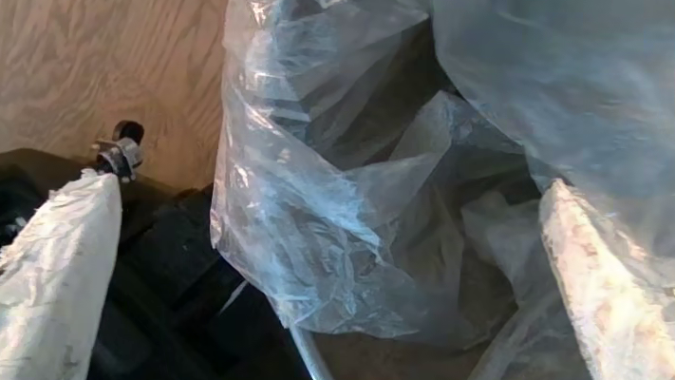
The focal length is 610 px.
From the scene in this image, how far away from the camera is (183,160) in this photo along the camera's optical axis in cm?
56.1

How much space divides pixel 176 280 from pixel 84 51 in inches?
10.71

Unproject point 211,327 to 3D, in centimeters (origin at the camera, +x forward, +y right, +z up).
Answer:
(44.3, -9.5, -10.2)

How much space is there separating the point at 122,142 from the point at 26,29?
0.27 meters

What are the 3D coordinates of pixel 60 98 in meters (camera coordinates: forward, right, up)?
(0.611, -0.285, 0.094)

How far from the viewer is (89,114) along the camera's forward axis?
598 mm

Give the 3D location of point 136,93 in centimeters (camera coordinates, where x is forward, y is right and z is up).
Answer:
(56.1, -18.8, 8.9)

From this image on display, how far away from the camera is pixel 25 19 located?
596mm

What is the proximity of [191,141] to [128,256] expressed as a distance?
0.489 feet

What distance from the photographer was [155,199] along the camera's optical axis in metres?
0.54

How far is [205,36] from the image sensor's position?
0.51 meters

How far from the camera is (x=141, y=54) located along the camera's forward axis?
21.48 inches

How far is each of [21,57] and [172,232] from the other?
315mm

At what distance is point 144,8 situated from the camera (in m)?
0.53

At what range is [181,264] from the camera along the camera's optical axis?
442 millimetres

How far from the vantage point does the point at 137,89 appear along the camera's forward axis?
0.56 m
